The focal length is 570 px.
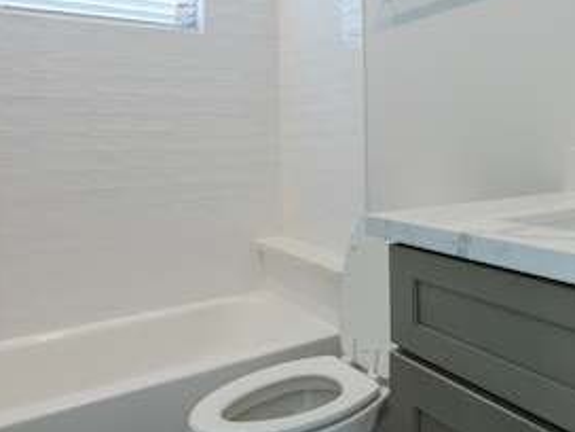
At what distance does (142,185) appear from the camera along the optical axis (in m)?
2.50

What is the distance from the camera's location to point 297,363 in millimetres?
1776

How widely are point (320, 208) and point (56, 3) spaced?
1279 mm

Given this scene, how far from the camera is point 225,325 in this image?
2.63 meters

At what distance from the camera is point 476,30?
148 centimetres

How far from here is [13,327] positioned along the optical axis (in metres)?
2.39

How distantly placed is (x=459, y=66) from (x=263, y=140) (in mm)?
1282

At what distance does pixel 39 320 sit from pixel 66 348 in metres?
0.14

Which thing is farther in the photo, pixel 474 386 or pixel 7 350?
pixel 7 350

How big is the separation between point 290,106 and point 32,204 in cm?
104

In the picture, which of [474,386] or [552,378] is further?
[474,386]

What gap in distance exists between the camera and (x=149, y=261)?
255 centimetres

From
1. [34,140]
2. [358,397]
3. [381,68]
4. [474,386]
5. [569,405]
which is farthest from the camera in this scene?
[34,140]

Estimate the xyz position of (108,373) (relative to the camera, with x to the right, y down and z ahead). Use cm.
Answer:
(-62, 56, 246)

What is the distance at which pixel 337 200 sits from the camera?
7.55 feet

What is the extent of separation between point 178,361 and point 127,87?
111 centimetres

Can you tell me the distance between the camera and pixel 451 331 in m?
0.87

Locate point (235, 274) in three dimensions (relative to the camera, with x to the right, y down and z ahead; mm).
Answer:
(-196, 238, 2702)

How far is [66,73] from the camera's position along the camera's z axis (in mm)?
2340

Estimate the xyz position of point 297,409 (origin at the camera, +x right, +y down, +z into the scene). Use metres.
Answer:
(0.05, 0.55, 1.80)

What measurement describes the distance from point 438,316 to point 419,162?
0.96 metres

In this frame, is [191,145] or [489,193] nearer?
[489,193]

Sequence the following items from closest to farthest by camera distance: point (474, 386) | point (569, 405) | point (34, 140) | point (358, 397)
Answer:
point (569, 405), point (474, 386), point (358, 397), point (34, 140)
